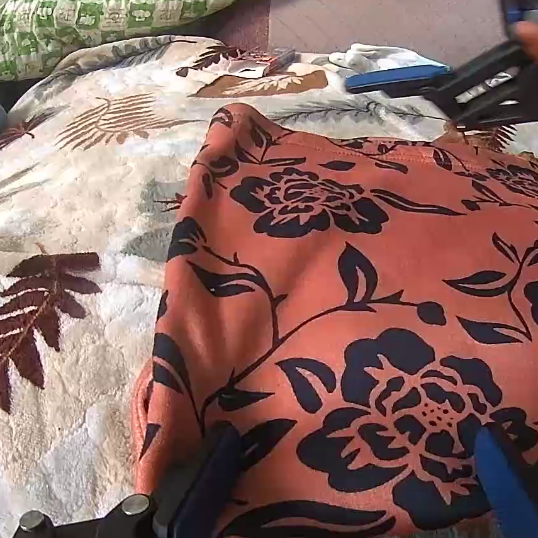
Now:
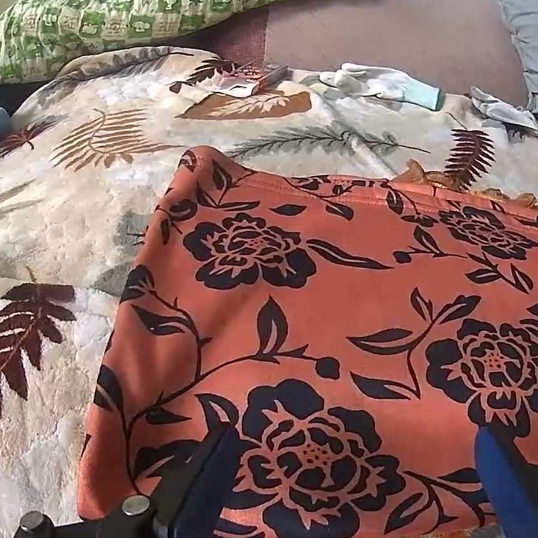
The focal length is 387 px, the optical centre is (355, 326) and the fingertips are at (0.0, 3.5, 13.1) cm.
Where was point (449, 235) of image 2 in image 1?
[505, 188]
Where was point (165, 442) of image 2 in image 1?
[252, 424]
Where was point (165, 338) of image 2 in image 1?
[231, 299]
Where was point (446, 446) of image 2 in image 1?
out of view
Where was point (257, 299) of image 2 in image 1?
[333, 247]
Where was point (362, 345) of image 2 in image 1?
[461, 287]
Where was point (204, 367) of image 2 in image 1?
[282, 328]
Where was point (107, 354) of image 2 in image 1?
[162, 321]
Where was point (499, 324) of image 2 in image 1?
out of view
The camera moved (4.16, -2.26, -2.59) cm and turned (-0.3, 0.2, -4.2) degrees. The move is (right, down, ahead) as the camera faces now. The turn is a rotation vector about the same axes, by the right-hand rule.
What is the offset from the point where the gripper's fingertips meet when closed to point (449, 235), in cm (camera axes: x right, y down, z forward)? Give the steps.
Match in image 1: (505, 188)
Lens distortion: too large to triangulate
Estimated depth ≈ 26.6 cm
Right of the camera ≈ 6.8 cm
Down from the camera ≈ -6.6 cm
From the fingertips = (right, down, depth) − fingertips = (6.8, -6.6, 26.6) − (0.0, 3.5, 13.1) = (6.8, -10.1, 13.5) cm
Between the fingers? no
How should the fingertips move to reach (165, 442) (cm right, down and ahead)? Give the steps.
Match in image 1: (252, 424)
Lens distortion: too large to triangulate
Estimated depth ≈ 14.3 cm
Right of the camera ≈ -8.0 cm
Down from the camera ≈ 4.8 cm
From the fingertips = (right, down, depth) − fingertips = (-8.0, 4.8, 14.3) − (0.0, 3.5, 13.1) = (-8.0, 1.3, 1.2) cm
Between the fingers? no
